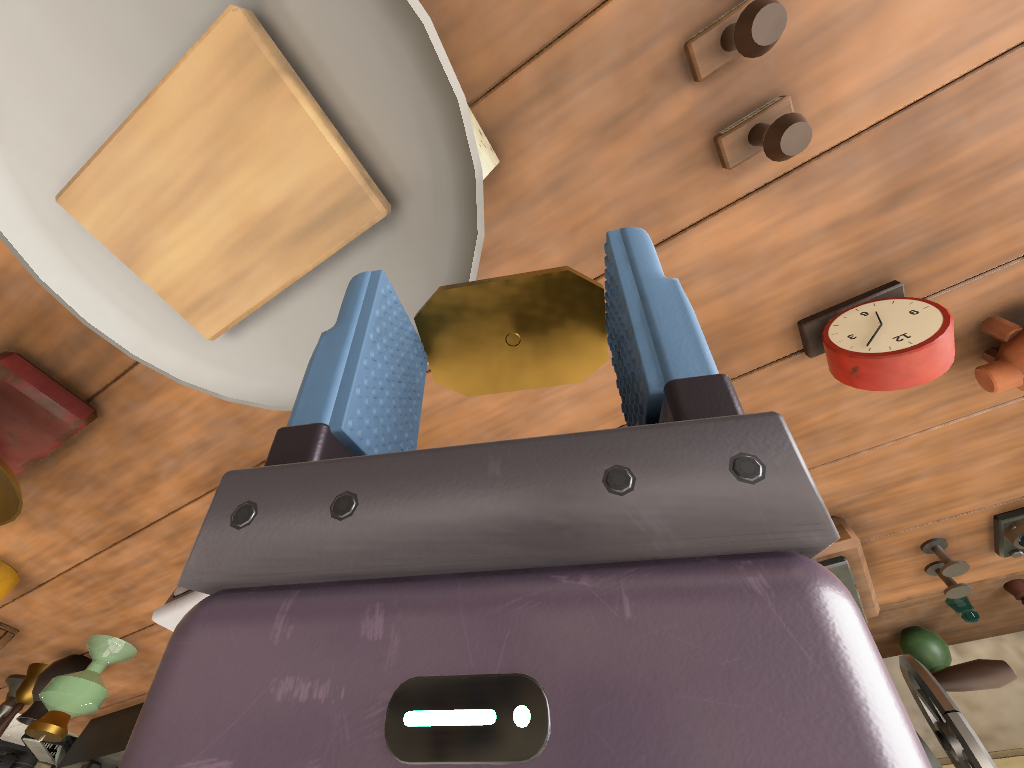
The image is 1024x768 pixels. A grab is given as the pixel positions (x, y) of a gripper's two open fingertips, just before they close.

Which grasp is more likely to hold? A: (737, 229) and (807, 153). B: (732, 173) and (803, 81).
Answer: B

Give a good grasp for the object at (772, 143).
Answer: [[757, 173], [787, 94]]

